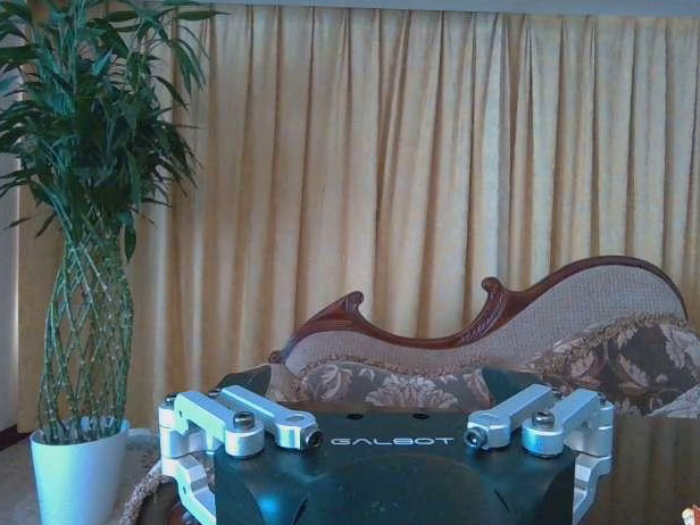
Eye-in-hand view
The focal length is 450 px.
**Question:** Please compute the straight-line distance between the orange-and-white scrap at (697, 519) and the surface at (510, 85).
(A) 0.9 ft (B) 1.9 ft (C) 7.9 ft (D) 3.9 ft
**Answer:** C

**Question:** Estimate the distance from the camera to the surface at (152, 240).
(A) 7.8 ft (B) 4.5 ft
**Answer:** A

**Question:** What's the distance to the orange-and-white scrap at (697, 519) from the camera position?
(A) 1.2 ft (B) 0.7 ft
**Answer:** A

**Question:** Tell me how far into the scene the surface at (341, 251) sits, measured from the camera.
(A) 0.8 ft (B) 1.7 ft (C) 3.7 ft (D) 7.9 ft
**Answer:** D

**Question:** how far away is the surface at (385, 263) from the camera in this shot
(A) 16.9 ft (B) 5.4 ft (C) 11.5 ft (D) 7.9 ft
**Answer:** D

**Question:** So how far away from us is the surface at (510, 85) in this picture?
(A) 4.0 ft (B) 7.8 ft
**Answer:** B

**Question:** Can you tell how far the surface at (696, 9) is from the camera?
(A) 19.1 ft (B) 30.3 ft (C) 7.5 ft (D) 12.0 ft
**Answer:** C

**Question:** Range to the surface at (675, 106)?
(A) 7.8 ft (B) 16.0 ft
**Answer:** A

